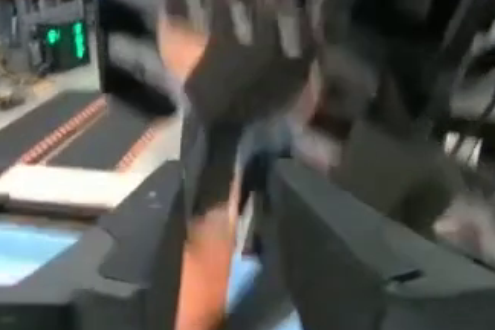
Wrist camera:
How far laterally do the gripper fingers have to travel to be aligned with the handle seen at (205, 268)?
0.5 centimeters to the left
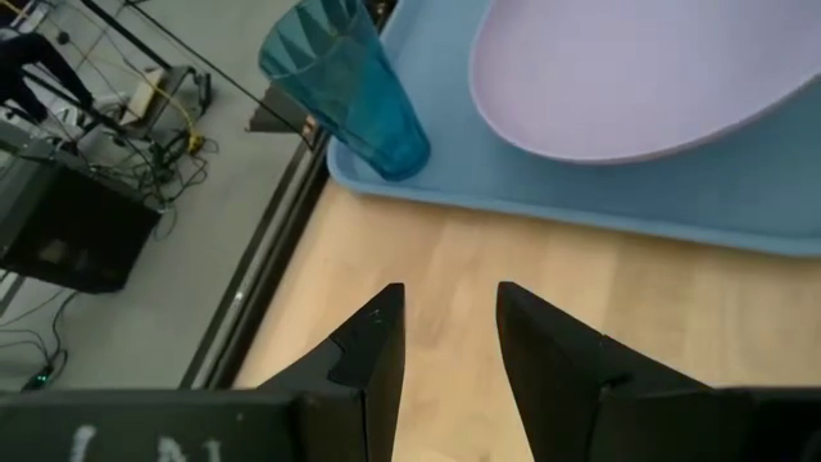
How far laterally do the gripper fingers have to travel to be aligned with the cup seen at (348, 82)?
5.9 centimeters to the left
